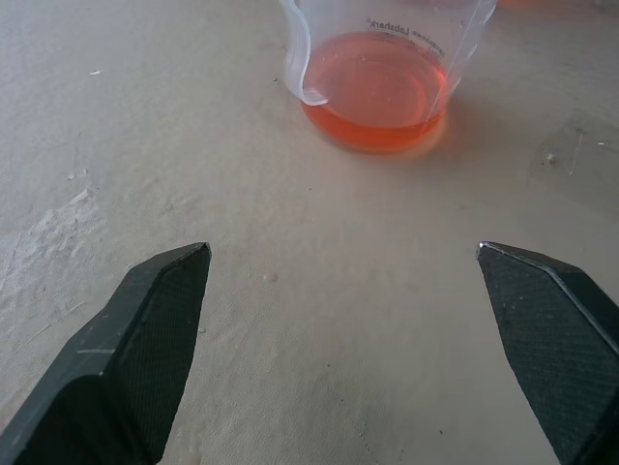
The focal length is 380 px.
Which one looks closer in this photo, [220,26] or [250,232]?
[250,232]

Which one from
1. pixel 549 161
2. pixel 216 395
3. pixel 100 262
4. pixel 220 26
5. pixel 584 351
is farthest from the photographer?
pixel 220 26

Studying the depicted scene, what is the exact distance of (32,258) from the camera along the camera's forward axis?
13.2 cm

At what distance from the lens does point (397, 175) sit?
15.8 centimetres

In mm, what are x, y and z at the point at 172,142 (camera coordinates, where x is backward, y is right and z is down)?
(-159, -58, -38)

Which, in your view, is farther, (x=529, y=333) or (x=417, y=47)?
(x=417, y=47)

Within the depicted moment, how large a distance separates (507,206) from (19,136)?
20.1cm

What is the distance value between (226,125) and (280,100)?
0.028m

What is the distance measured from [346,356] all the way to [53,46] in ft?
0.654

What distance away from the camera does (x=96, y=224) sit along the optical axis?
0.460ft

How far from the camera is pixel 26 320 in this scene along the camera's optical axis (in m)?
0.120

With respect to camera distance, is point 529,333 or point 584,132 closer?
point 529,333

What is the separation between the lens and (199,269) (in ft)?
0.321

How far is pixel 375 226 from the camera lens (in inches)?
5.73

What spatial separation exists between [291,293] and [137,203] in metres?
0.069

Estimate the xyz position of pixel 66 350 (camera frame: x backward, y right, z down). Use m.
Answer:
(-0.061, -0.039, 0.019)

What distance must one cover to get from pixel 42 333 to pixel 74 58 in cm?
13.5

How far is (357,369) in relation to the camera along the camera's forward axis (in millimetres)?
118

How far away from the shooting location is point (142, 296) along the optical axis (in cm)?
6.7

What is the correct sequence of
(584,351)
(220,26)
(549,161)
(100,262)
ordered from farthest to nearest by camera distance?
1. (220,26)
2. (549,161)
3. (100,262)
4. (584,351)

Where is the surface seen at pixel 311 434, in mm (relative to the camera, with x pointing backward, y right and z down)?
(-108, 0, 57)

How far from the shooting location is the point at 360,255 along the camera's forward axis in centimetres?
13.9

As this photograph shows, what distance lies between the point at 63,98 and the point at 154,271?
0.462 feet
